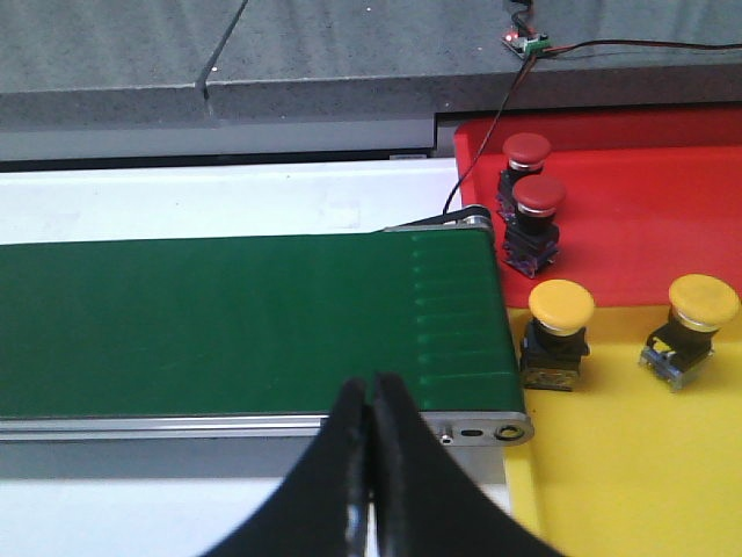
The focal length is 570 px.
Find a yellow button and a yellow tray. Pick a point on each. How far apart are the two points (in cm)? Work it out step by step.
Yellow button: pixel (560, 304), depth ~ 34.0 cm
Yellow tray: pixel (630, 469), depth ~ 34.1 cm
Difference across the image ~ 10.6 cm
Depth difference = 34.1 - 34.0 = 0.1 cm
Total distance = sqrt(difference across the image**2 + depth difference**2) = sqrt(10.6**2 + 0.1**2) = 10.6 cm
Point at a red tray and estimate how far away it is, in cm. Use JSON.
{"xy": [650, 214], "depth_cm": 50.1}
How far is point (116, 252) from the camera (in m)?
0.414
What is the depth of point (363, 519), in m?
0.072
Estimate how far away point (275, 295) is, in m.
0.374
